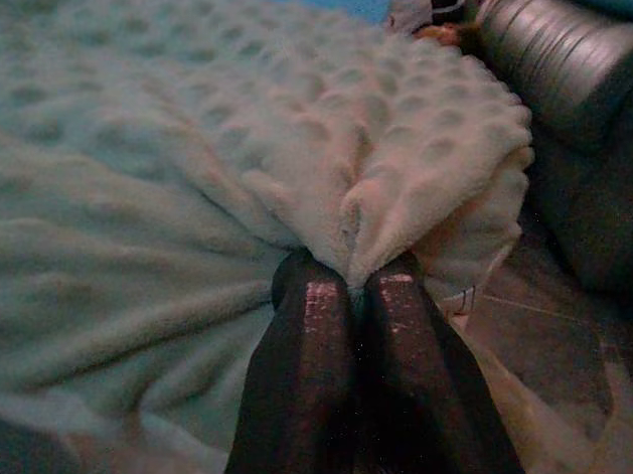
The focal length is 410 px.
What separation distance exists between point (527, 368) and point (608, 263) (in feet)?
0.852

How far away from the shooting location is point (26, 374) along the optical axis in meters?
0.084

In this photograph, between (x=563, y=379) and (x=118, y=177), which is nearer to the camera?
(x=118, y=177)

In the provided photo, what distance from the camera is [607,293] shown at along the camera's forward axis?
0.784 metres

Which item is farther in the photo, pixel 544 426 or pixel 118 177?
pixel 544 426

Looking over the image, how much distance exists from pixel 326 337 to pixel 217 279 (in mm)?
45

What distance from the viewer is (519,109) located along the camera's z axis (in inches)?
5.97

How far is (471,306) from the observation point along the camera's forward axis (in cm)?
12.8

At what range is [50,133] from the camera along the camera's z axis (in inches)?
4.58

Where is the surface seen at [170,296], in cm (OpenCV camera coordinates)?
(-3.4, 1.4, 9.5)

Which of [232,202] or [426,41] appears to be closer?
[232,202]

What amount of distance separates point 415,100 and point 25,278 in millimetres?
133

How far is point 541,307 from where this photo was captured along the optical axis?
809 millimetres

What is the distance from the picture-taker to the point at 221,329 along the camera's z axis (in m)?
0.096

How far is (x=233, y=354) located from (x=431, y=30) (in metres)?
1.175

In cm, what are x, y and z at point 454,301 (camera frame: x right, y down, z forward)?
(4.2, 2.0, 12.4)

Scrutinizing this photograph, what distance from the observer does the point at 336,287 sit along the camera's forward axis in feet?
0.242

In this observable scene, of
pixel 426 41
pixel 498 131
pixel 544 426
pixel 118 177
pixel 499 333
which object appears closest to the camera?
pixel 118 177

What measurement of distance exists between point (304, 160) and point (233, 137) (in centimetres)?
2.7

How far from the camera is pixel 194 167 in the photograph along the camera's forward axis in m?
0.107

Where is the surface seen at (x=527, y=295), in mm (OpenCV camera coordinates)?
(430, 119, 829)

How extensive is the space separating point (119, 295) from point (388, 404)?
0.210 feet

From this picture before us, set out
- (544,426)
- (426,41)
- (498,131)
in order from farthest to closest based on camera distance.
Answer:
(544,426), (426,41), (498,131)
